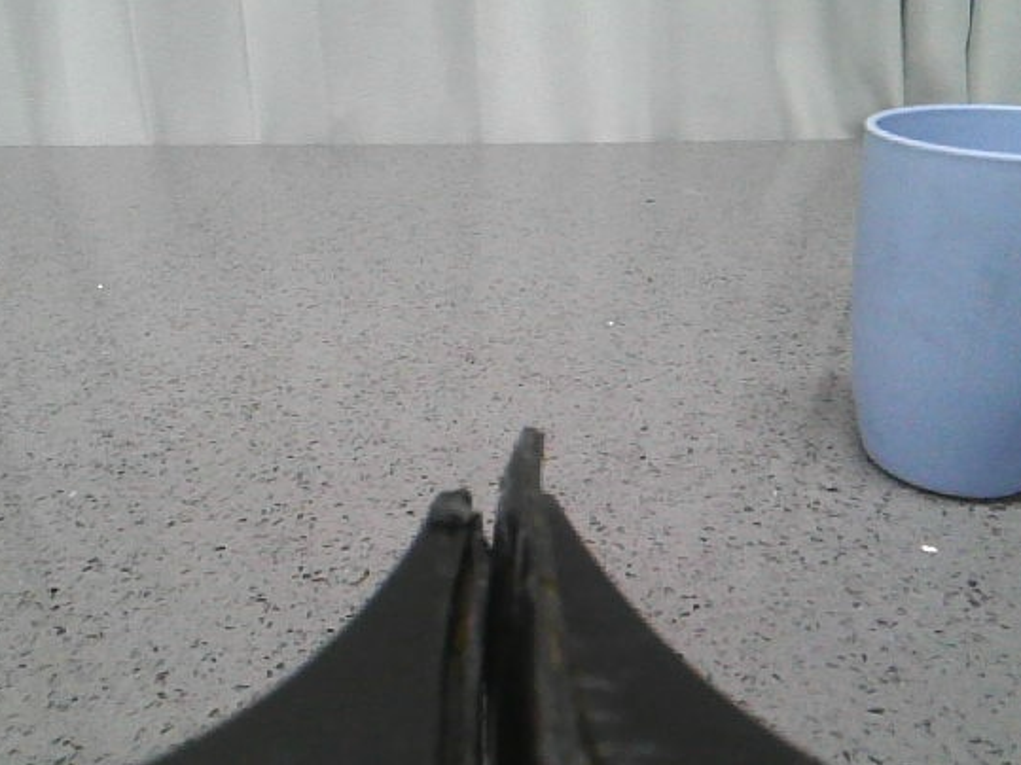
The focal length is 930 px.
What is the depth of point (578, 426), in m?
0.33
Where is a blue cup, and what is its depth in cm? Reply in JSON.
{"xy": [982, 256], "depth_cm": 24.1}
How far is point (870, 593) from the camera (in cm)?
24.2
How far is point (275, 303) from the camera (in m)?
0.44
